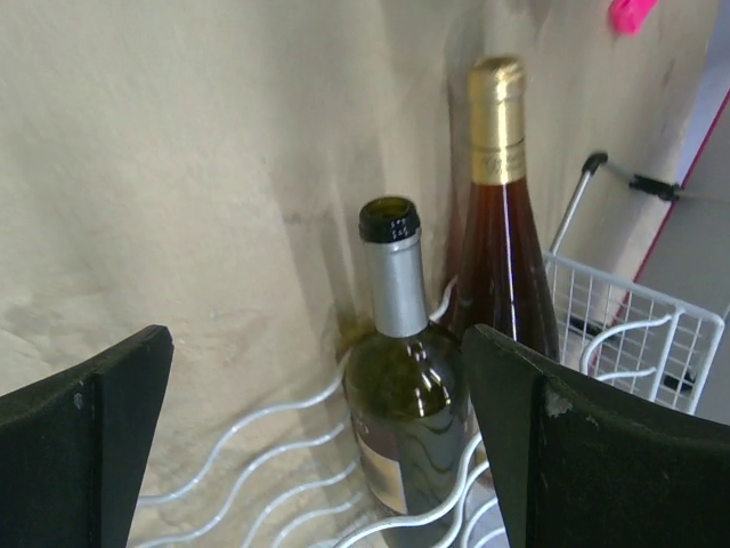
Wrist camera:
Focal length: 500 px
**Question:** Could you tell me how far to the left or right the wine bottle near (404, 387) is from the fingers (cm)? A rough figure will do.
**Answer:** Right by 5 centimeters.

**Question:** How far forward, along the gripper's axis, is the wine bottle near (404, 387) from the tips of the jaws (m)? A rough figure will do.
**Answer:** 0.04 meters.

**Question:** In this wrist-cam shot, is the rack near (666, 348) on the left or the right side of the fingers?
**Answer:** Right.

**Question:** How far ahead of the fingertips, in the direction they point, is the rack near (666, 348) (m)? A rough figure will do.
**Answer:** 0.07 meters.

